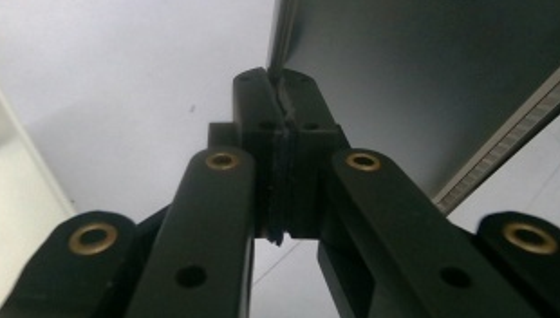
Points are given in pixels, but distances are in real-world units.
est. distance point x=354, y=205 to point x=38, y=134 = 24.6 cm
d(point x=378, y=230, point x=271, y=134) = 3.4 cm
range point x=226, y=136 to point x=226, y=76 = 20.6 cm
measured depth of point x=271, y=134 = 8.8 cm
